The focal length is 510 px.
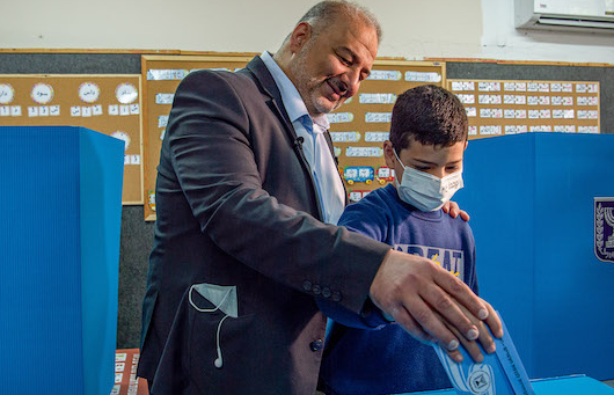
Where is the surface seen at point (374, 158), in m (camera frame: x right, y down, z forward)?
(0.41, -0.24, 3.18)

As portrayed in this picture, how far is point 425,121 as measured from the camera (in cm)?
93

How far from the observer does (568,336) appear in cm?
134

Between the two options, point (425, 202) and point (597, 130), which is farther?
point (597, 130)

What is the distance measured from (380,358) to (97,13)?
266 centimetres

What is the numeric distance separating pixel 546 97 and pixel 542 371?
2.60 metres

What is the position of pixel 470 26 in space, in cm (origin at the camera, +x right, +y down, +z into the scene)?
(103, -109, 332)

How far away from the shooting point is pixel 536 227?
131 cm

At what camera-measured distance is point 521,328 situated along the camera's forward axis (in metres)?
1.34

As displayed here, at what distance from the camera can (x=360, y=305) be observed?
1.79 feet

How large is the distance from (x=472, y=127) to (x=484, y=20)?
2.27 feet

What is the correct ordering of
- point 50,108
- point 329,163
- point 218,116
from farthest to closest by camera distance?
point 50,108, point 329,163, point 218,116

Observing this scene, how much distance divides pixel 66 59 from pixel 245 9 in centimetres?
105

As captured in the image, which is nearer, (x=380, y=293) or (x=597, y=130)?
(x=380, y=293)

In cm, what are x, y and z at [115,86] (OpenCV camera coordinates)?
(-107, -62, 279)

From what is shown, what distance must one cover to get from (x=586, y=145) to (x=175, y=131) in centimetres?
107

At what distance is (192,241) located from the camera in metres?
0.82

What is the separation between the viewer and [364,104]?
3.13 metres

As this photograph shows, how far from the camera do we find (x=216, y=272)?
802mm

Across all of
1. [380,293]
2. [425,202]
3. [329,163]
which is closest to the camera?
[380,293]

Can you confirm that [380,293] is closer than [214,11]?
Yes

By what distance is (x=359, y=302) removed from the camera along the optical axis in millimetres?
544

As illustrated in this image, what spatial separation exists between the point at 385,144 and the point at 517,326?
2.19 feet
